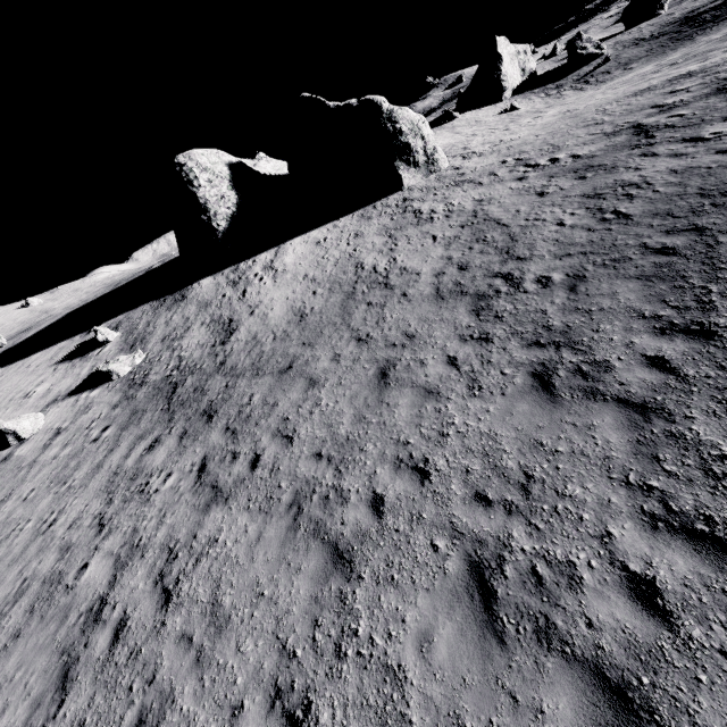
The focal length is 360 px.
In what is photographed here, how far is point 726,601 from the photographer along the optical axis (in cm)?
401

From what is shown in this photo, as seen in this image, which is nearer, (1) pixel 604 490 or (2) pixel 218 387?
(1) pixel 604 490

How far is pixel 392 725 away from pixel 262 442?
6.90m

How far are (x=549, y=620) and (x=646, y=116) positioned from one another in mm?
21912

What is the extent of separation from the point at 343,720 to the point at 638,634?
3.76 metres

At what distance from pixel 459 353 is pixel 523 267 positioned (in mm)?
4166

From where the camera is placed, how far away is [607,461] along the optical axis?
18.8 feet

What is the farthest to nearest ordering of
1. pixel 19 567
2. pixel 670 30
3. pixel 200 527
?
1. pixel 670 30
2. pixel 19 567
3. pixel 200 527

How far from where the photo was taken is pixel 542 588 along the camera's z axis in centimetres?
485

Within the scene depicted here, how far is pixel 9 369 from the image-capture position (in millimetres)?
23594

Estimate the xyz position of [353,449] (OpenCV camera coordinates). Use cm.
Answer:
(-23, 200, 848)

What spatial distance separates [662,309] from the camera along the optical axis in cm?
760

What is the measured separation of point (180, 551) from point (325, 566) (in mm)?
3984

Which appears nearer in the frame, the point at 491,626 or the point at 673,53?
the point at 491,626

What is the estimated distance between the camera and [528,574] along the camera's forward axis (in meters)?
5.05

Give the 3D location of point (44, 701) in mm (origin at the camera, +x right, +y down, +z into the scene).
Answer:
(-5903, 6261, 6734)

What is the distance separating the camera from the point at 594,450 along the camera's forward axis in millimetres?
5961

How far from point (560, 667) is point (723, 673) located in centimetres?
149

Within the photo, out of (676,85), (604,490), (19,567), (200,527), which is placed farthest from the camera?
(676,85)

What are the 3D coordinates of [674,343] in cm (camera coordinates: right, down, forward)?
(585, -37, 684)

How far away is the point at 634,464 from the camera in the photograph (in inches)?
217

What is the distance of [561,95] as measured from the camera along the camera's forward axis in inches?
1761

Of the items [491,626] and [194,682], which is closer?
[491,626]
